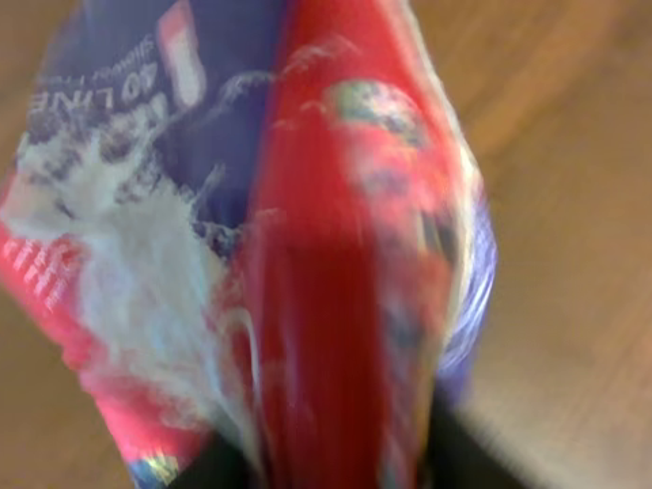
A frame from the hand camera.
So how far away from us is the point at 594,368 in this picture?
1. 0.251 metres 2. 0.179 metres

1.

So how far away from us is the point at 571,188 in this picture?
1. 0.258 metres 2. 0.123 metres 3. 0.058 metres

1.

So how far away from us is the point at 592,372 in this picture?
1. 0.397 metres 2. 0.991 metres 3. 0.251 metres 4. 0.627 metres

3.

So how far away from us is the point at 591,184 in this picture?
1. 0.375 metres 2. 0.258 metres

2.

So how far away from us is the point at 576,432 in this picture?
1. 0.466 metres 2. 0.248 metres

2.

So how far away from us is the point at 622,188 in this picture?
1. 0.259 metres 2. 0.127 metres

1.

